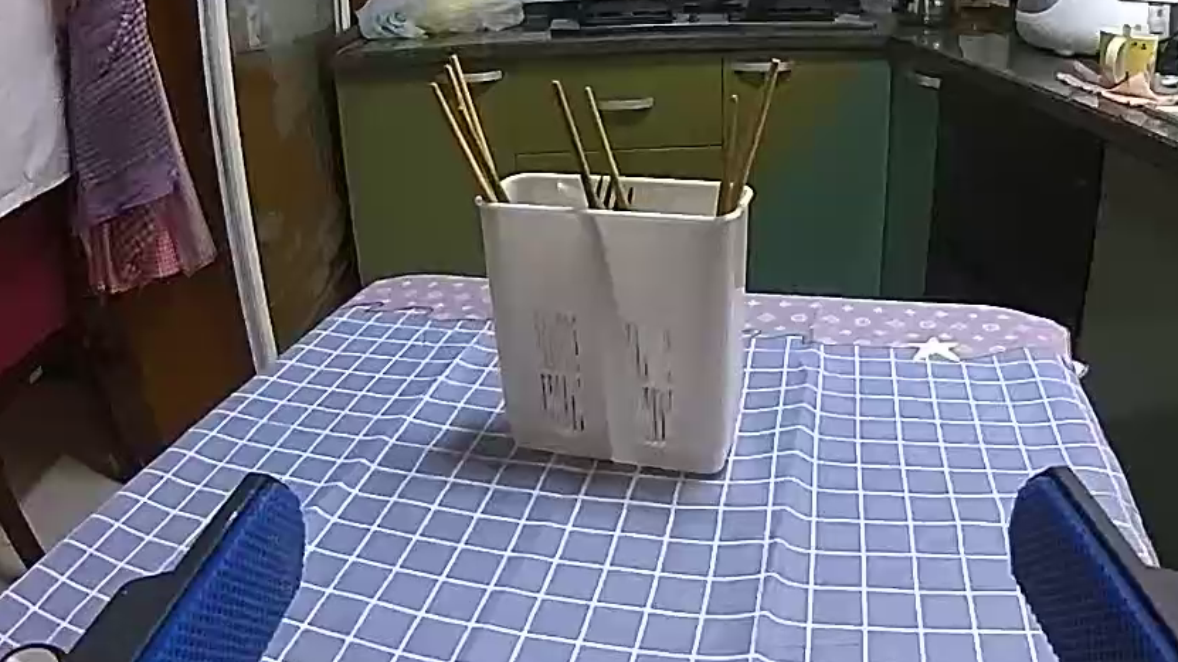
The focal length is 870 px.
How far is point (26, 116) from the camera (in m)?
1.152
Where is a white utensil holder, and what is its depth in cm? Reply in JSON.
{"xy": [618, 311], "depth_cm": 47.0}
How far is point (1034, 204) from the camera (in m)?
1.336
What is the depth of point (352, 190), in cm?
198.5
